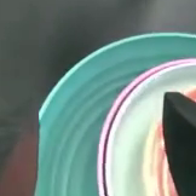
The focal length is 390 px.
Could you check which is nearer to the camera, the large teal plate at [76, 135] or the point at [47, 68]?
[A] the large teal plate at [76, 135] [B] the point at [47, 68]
A
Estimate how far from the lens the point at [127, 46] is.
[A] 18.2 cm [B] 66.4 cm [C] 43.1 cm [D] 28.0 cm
D
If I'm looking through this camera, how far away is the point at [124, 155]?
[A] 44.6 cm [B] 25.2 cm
B
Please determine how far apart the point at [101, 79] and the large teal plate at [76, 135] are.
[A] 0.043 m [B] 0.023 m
A
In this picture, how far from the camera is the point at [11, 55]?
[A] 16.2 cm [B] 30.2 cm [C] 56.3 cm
B
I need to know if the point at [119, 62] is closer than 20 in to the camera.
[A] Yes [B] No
A
